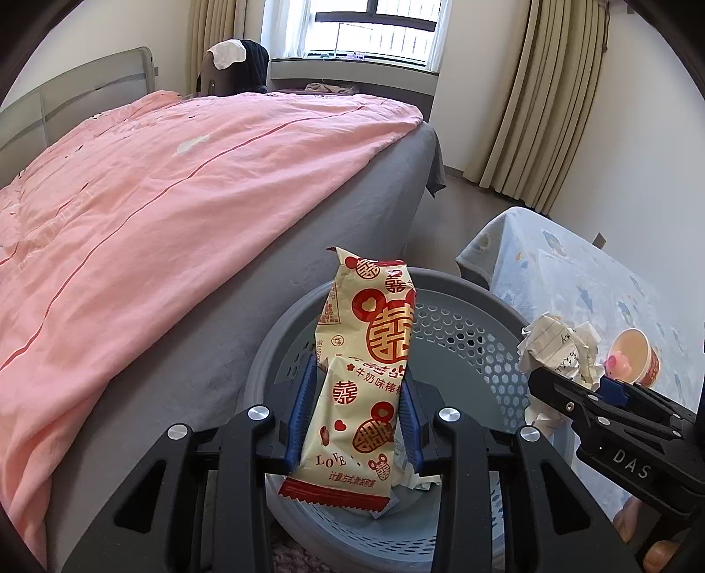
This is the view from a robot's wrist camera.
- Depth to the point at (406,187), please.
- approximately 50 centimetres
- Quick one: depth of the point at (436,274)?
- approximately 26 centimetres
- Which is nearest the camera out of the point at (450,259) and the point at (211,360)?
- the point at (211,360)
